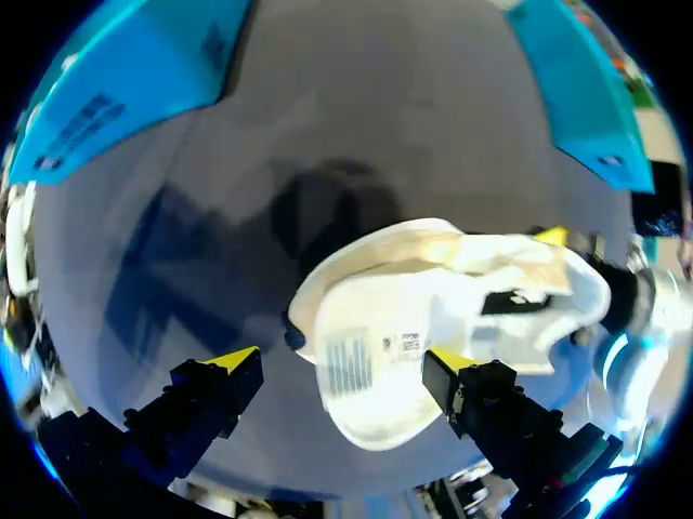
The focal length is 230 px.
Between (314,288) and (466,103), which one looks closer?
(314,288)

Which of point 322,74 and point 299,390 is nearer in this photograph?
point 322,74

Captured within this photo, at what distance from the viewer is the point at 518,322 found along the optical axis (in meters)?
0.160

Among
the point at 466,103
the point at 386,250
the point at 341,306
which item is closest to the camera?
the point at 341,306

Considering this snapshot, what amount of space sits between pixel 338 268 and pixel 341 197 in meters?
0.065

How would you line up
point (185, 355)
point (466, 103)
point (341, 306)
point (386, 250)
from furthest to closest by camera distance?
point (185, 355)
point (466, 103)
point (386, 250)
point (341, 306)

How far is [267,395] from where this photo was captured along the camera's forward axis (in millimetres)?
204

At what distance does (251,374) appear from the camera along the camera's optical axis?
0.090 meters

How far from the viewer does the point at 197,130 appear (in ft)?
0.487

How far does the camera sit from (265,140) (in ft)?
0.523

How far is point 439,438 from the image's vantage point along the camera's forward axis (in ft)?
0.830

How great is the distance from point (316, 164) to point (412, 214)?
88 millimetres

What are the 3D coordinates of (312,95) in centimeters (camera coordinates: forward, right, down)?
(15.5, -2.7, -14.4)

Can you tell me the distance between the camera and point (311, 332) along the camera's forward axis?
0.129 m

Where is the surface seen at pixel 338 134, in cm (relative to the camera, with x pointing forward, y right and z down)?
(16.5, -0.5, -10.6)

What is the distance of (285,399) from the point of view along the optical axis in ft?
0.679

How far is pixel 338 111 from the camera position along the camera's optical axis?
0.526 feet

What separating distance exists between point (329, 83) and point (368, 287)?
6.88 inches

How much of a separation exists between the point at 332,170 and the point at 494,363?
0.546ft

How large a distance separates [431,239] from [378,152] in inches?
3.34

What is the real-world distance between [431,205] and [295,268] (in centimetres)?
12.8

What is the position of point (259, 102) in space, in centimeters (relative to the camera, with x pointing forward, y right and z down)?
(15.1, -7.3, -14.0)
